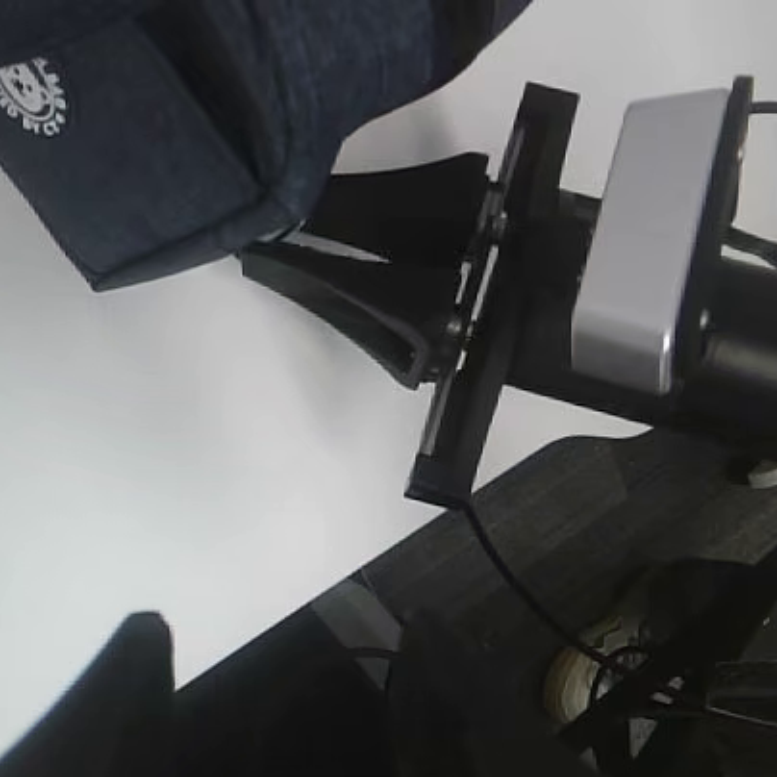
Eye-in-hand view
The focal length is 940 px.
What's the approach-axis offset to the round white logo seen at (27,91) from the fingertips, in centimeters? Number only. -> 19.4
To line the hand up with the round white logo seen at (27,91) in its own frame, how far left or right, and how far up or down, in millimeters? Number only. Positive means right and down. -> (-75, -66)
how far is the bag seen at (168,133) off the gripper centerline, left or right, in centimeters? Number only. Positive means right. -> -3.1
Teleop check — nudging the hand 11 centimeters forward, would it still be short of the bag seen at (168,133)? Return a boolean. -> True
